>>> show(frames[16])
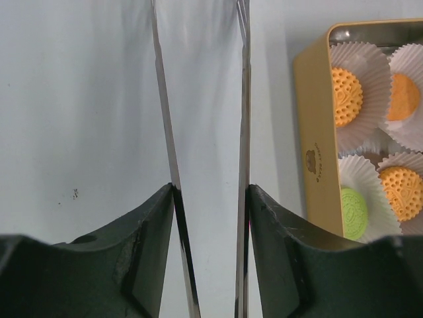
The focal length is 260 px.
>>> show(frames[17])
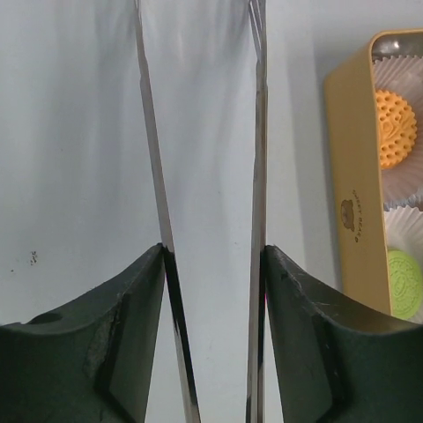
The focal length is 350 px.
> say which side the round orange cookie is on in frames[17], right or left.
right
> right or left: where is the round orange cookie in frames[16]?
right
